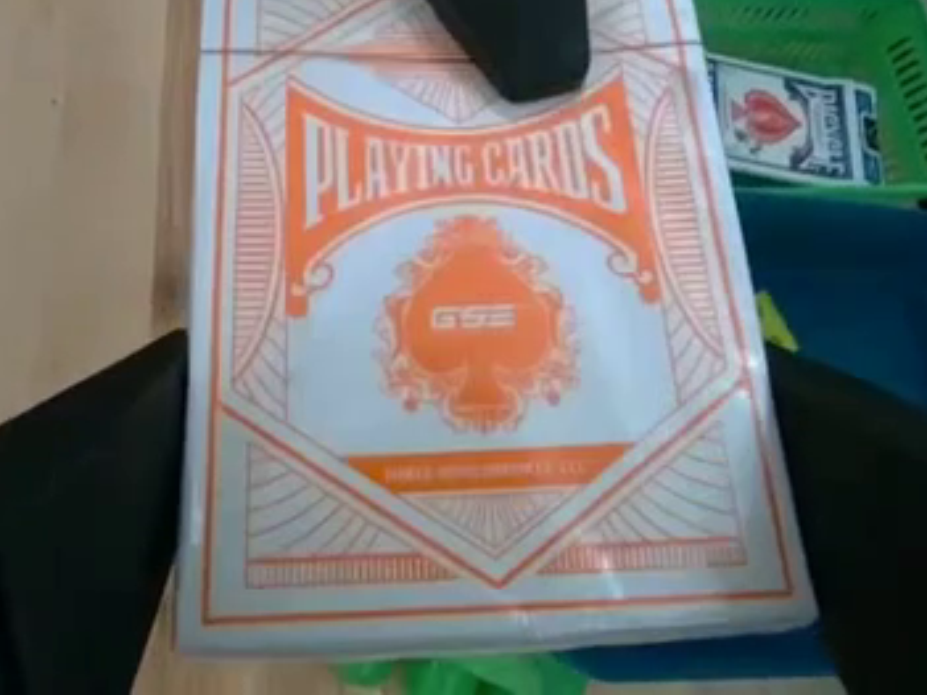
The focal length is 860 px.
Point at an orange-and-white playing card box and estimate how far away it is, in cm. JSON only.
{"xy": [487, 461], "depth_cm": 9.3}
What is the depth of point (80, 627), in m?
0.073
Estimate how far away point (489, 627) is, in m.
0.087
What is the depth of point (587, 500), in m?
0.092
